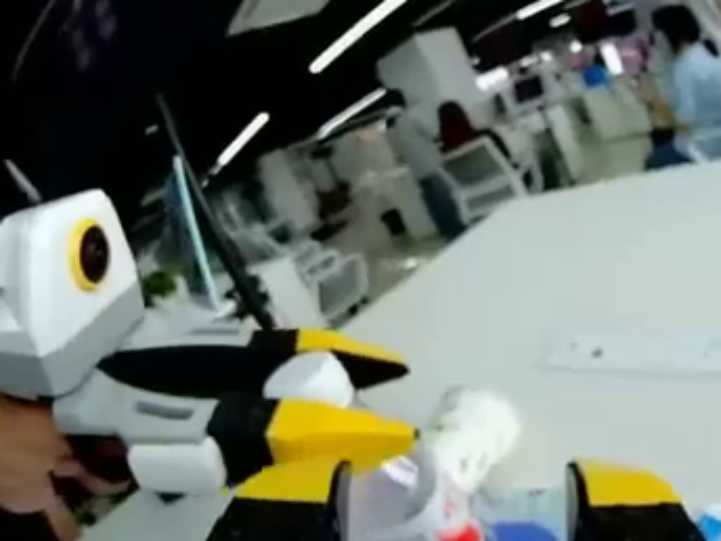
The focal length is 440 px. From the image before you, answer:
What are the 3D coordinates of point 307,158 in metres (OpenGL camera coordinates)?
(-0.712, 1.415, -5.524)

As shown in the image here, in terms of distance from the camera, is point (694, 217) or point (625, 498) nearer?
point (625, 498)

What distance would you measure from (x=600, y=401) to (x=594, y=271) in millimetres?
255

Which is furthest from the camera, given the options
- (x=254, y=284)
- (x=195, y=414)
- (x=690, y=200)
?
(x=254, y=284)

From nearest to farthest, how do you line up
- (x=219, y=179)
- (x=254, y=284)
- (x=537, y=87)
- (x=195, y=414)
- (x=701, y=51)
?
(x=195, y=414)
(x=254, y=284)
(x=701, y=51)
(x=537, y=87)
(x=219, y=179)

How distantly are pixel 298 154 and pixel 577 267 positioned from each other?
17.386 ft

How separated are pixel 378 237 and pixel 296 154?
5.524 ft

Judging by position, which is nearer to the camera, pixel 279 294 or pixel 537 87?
pixel 279 294

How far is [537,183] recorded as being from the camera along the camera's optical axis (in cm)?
273.7

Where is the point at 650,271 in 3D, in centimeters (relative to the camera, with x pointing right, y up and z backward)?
(33.4, -0.2, -43.5)

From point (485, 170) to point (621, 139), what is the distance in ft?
7.43

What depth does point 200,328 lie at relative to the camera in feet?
0.66

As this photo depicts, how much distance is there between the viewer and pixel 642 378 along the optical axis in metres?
0.30

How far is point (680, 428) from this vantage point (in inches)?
9.12

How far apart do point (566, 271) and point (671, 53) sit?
5.702 ft

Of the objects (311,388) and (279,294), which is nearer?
(311,388)

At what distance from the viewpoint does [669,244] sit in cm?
46.4

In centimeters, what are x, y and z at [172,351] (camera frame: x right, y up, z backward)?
(-8.4, -3.5, -18.2)

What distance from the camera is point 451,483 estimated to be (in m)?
0.17

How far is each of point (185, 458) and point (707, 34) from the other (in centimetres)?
253.1

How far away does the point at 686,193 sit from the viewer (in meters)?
0.57

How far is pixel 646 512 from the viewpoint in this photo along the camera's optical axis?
64 millimetres

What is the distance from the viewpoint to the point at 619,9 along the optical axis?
2294 mm
